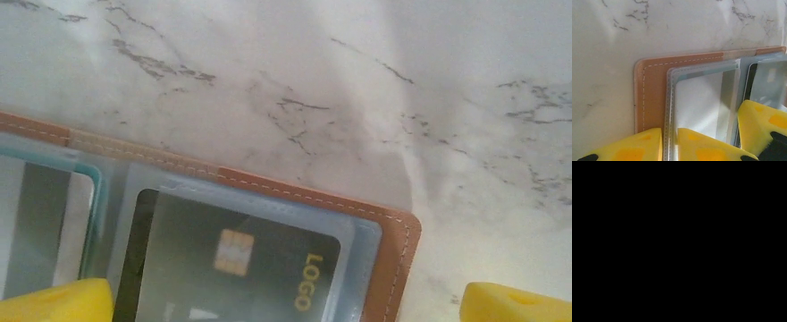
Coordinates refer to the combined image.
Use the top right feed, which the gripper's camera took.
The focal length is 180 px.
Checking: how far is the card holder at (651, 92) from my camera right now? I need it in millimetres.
83 millimetres.
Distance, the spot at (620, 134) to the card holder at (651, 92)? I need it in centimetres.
About 2.4 centimetres apart.
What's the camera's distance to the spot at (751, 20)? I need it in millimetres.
Its depth is about 127 millimetres.
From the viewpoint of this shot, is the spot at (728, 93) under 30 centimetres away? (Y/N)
Y
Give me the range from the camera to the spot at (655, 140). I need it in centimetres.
About 7.5 centimetres from the camera.
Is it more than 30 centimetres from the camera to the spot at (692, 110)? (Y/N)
N
